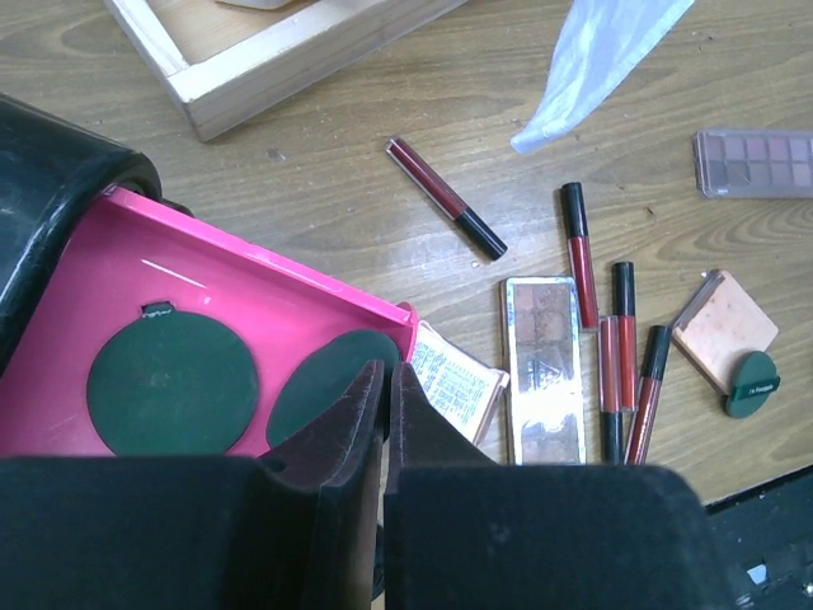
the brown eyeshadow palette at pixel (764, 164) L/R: Right.
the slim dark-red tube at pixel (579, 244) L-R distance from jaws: 0.123m to the right.
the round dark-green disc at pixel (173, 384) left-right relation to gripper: Left.
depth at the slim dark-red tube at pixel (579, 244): 0.339m.
